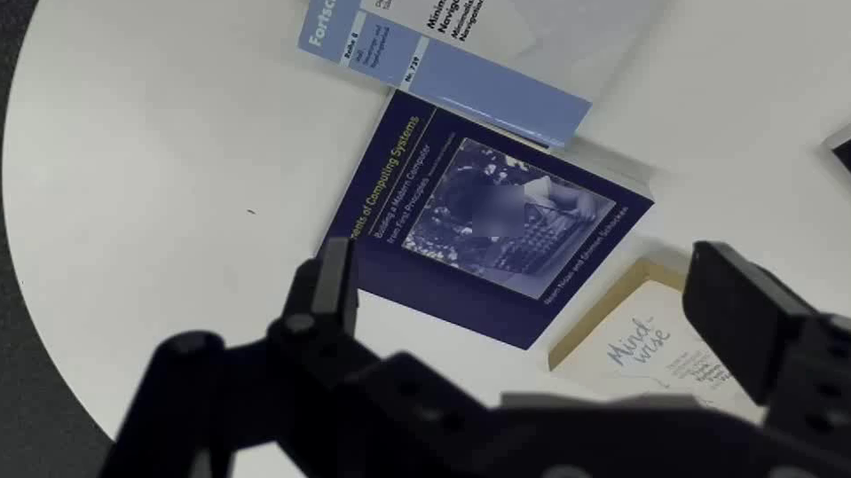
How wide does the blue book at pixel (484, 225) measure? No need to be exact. About 23 cm.
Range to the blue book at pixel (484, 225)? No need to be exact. About 52 cm.
